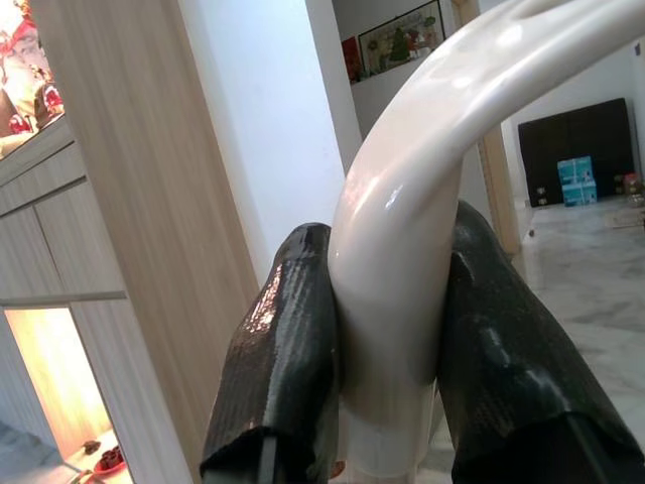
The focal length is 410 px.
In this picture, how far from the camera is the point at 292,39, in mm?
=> 995 mm
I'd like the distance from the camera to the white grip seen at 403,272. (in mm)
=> 62 mm
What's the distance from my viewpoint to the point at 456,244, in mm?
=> 71 mm
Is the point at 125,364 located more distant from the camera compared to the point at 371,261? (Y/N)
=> Y
